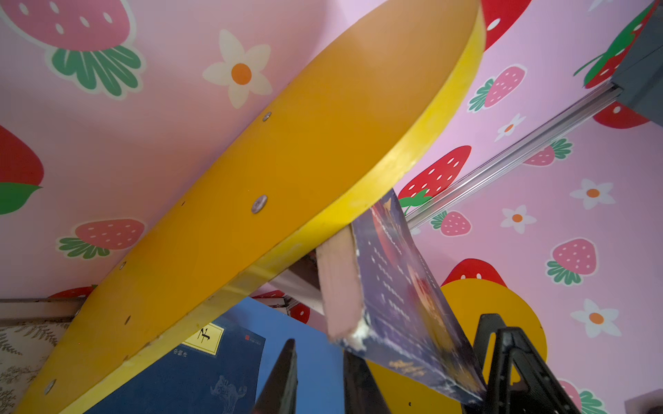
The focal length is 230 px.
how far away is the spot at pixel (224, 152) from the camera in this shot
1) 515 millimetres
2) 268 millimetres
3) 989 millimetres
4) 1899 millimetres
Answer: 2
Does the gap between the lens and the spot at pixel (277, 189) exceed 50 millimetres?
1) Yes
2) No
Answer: 1
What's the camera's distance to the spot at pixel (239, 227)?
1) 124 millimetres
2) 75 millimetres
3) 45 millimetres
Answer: 1
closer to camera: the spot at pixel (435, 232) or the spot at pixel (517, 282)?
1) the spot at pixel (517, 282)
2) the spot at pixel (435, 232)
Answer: 1
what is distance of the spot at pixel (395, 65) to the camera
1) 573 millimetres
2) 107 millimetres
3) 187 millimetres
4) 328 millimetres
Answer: 2
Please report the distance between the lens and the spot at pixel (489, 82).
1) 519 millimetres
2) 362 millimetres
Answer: 2
